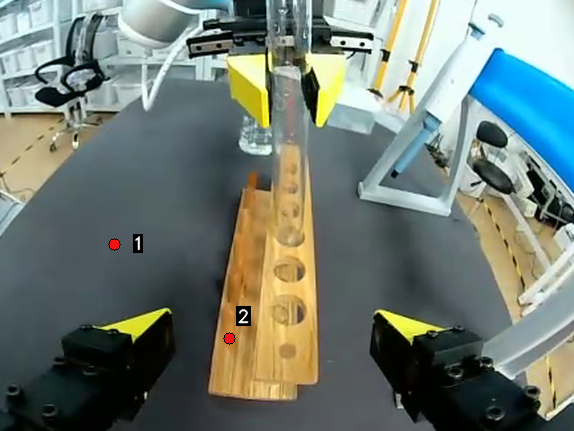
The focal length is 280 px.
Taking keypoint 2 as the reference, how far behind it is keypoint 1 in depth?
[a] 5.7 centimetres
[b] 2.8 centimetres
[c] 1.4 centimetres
[a]
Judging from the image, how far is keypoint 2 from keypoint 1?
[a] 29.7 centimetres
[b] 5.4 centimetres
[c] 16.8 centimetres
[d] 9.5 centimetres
[c]
